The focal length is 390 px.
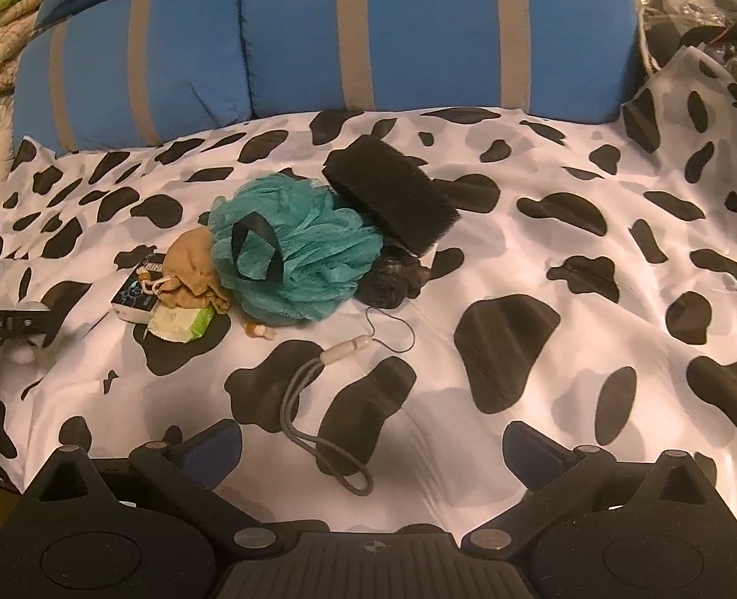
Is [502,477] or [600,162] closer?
[502,477]

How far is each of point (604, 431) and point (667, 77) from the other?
0.46m

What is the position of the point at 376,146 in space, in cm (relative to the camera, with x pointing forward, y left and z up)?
(26.4, -0.5, 10.6)

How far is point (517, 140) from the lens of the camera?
1.336 ft

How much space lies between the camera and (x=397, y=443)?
223mm

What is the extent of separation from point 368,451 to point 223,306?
163mm

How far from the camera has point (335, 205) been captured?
0.848 feet

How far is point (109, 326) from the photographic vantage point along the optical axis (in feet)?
1.05

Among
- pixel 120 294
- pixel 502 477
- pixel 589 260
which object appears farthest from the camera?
pixel 120 294

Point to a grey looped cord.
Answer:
(287, 410)

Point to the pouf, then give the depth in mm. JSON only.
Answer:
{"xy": [300, 255], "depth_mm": 242}

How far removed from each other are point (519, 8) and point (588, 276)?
388 mm

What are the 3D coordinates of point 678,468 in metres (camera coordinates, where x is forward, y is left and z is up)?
(0.067, -0.073, -0.038)

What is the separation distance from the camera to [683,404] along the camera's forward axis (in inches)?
7.89

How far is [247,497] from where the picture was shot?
0.717 feet

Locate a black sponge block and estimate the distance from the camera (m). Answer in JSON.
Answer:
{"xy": [391, 196], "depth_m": 0.254}

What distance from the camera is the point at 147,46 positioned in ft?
1.67

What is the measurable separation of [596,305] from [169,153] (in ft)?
2.13

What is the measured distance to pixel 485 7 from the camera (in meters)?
0.41

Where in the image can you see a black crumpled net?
[391,282]

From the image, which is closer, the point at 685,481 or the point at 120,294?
the point at 685,481
